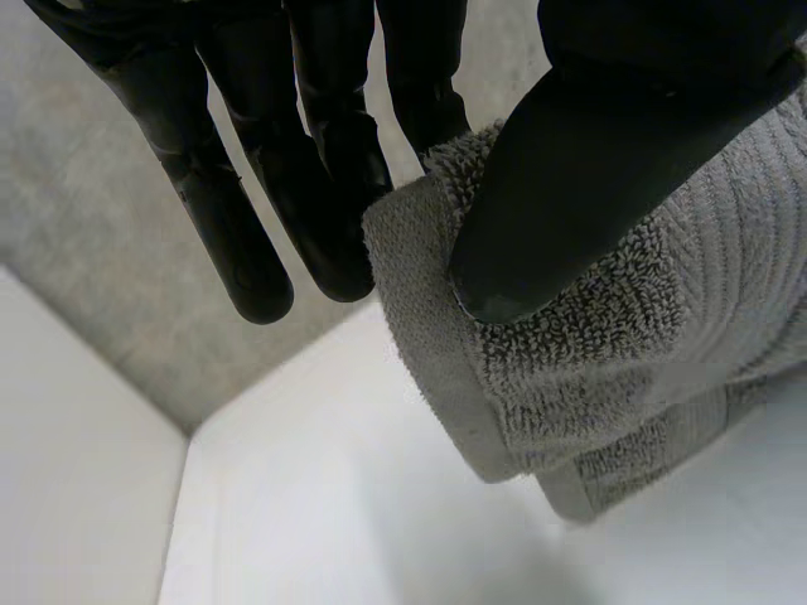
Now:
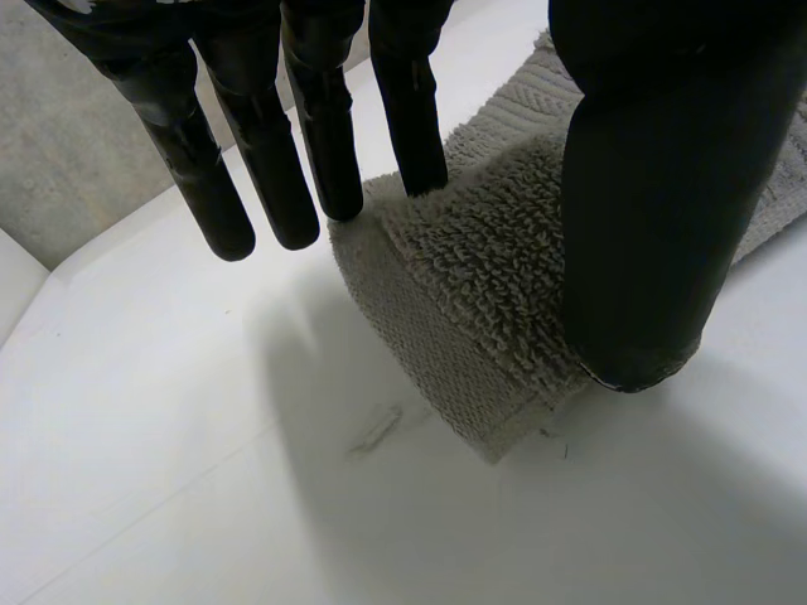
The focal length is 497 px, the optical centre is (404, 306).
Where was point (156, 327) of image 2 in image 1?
[336, 589]
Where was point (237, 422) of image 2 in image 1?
out of view
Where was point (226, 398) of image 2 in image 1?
out of view
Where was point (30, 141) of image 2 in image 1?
[181, 337]
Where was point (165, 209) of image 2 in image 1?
[293, 403]
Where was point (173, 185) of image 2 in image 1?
[289, 361]
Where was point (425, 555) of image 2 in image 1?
out of view
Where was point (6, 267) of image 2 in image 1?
[162, 447]
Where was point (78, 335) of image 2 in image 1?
[255, 564]
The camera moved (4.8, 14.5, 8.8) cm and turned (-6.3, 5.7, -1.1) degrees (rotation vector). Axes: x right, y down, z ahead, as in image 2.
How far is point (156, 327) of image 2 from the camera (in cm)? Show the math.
Match in image 1: (336, 589)
Lens distortion: small
Without the rotation = (336, 589) rotated by (6.3, -5.7, 1.1) degrees = (285, 523)
Disparity in y = 523 - 327 = 196 px
Pixels from centre = 523 - 306 = 217 px
Depth = (focal length × move down - pixels from centre × move ahead) / disparity = (497 × 14.5 - 217 × 8.8) / 196 = (7206.5 - 1909.6) / 196 = 5296.9 / 196 = 27.0 cm
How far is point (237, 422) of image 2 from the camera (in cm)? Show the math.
Match in image 1: out of view, so can't triangulate
Estimated depth ≈ 16.4 cm
